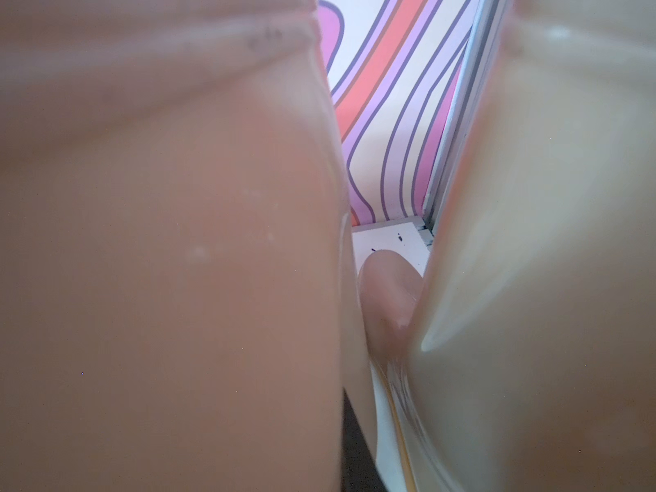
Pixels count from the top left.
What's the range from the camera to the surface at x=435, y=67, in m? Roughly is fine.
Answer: Approx. 0.30 m
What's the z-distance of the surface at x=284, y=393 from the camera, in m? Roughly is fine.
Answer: Approx. 0.07 m
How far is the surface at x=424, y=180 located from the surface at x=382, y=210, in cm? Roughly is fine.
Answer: Approx. 7 cm
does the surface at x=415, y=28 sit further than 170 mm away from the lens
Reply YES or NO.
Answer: YES
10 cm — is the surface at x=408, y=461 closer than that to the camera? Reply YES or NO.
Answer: NO
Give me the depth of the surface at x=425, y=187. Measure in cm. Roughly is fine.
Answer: Approx. 41 cm
